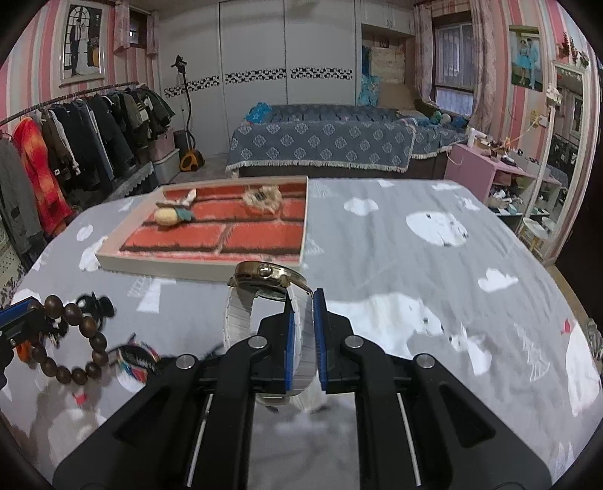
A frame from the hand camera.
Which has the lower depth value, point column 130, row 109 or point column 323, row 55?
point column 130, row 109
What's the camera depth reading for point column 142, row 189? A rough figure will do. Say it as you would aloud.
two hundred centimetres
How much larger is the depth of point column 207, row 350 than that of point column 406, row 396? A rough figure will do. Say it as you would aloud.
thirteen centimetres
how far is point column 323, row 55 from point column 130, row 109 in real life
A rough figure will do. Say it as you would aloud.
two hundred sixty-one centimetres
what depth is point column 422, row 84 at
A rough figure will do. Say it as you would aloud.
two hundred forty-one centimetres
